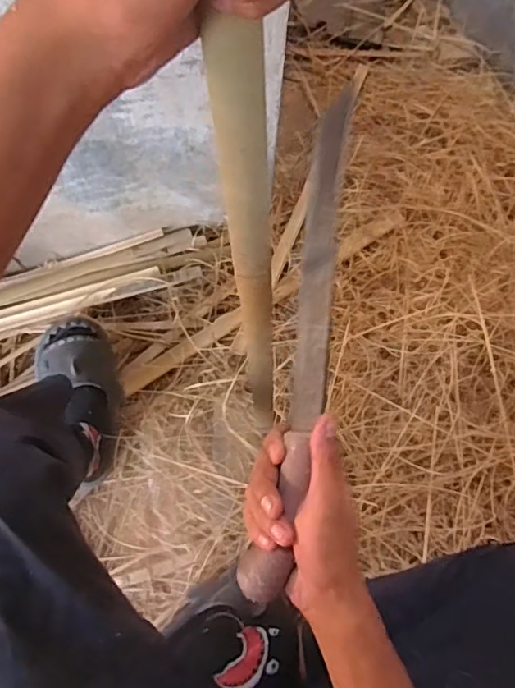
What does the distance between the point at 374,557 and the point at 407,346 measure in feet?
1.129

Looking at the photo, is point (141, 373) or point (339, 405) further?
point (141, 373)

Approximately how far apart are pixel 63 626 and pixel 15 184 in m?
0.386

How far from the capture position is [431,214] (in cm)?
106.2

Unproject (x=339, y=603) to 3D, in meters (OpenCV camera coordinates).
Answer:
(0.057, 0.180, 0.376)

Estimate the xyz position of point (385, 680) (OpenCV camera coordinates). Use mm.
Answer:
(88, 233, 376)

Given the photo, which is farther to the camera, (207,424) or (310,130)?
(310,130)

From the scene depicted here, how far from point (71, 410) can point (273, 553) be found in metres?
0.551

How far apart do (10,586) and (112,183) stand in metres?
0.685

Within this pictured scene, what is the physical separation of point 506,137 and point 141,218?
80.1 cm

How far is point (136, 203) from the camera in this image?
1.002 meters

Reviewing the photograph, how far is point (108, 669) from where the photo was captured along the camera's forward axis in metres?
0.486

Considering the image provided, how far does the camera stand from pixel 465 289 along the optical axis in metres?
0.914

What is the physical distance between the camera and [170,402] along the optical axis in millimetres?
968

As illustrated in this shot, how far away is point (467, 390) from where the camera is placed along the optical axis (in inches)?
35.65

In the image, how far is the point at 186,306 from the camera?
1062 millimetres

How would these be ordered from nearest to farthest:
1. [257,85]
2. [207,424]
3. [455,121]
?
[257,85]
[207,424]
[455,121]

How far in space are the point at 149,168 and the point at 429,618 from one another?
2.630ft

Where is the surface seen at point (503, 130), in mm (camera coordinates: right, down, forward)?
(536, -464, 1183)

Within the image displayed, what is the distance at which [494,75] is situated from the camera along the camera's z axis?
1282mm

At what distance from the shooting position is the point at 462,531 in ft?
2.786

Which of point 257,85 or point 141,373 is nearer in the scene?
point 257,85

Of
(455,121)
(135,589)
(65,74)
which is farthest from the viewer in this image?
(455,121)
